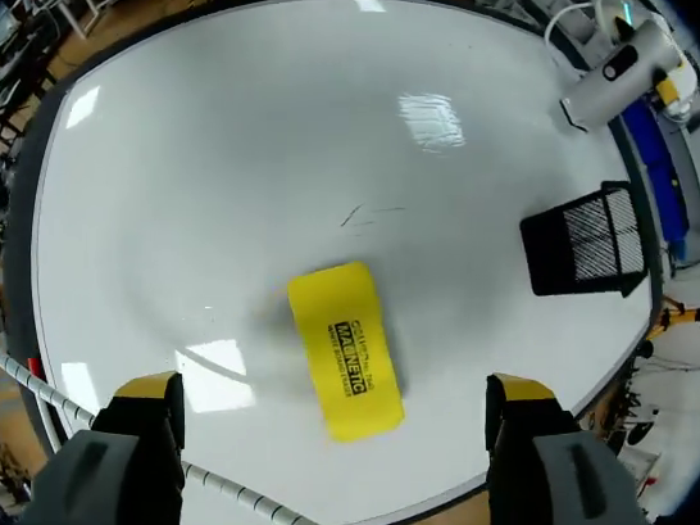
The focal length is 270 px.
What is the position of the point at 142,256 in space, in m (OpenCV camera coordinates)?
(-0.156, -0.005, 0.161)

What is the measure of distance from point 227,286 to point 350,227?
9.3 cm

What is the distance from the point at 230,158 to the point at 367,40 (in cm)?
19.2

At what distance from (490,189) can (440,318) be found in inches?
4.71

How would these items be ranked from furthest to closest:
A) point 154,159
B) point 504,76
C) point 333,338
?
1. point 504,76
2. point 154,159
3. point 333,338

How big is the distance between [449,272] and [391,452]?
145 millimetres

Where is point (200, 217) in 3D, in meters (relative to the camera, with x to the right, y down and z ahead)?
(-0.107, -0.032, 0.171)

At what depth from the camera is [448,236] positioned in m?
0.195

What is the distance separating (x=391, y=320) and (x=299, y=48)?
10.30 inches

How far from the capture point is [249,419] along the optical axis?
0.520 ft

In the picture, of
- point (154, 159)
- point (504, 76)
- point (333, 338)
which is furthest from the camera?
point (504, 76)

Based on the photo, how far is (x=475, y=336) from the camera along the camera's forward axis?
189 millimetres

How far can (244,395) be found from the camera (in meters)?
0.161

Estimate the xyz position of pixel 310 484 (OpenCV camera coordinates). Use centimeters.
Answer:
(-2.7, 17.3, 15.6)

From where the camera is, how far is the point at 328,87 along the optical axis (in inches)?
7.77

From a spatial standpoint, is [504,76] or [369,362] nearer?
[369,362]

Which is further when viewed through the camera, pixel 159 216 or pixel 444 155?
pixel 444 155

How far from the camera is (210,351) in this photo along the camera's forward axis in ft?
0.529

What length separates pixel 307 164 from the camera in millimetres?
186

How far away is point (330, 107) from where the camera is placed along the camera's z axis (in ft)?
0.639

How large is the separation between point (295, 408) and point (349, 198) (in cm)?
15.2

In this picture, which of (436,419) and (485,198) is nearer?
(436,419)

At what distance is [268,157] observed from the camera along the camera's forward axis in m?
0.183
